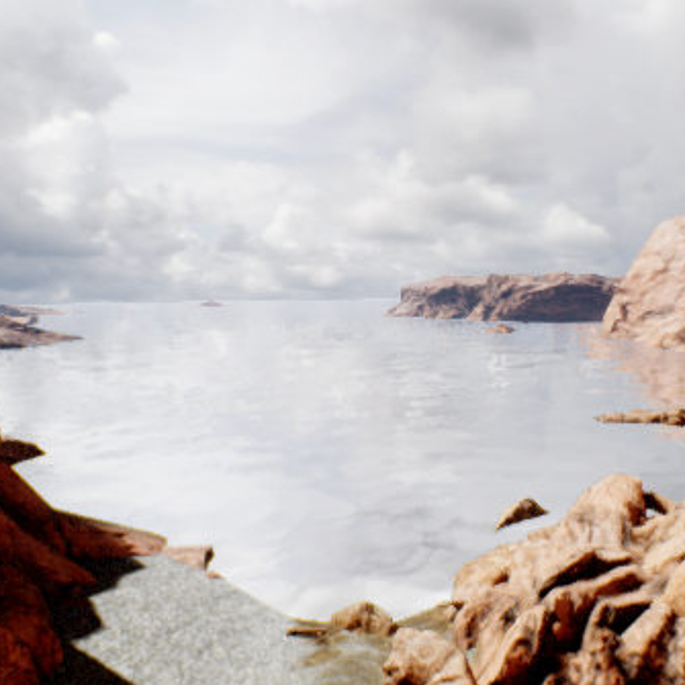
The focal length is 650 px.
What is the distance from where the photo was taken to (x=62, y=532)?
2887cm

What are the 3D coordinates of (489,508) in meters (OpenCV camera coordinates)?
(8.40, 9.29, 36.45)

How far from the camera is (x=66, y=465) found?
48540mm

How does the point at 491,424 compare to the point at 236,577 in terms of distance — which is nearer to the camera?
the point at 236,577

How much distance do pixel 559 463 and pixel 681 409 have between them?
2204 centimetres

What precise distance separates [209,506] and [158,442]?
17.5 m

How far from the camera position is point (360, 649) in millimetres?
22197

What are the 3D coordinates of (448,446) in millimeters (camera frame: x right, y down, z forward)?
(8434, 8082, 50436)

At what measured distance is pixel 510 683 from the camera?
16.5 m

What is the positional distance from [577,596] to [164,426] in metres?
49.2

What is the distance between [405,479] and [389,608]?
16737 mm

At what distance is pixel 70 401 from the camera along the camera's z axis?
75.0 meters

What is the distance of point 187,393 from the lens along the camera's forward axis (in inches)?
3100

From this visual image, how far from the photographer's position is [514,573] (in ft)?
70.0

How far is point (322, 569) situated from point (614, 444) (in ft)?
97.4

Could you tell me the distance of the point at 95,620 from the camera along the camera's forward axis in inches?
859

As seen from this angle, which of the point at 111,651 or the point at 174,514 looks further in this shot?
the point at 174,514

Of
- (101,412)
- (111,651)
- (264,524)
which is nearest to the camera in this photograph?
(111,651)

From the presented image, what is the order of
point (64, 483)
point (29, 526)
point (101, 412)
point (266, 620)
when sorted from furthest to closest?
point (101, 412), point (64, 483), point (29, 526), point (266, 620)

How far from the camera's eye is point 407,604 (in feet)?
85.7

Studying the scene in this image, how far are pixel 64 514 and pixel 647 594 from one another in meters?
25.2

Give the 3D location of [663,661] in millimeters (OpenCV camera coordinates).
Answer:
(7702, 7609, 15265)

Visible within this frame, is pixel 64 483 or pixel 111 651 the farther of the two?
pixel 64 483
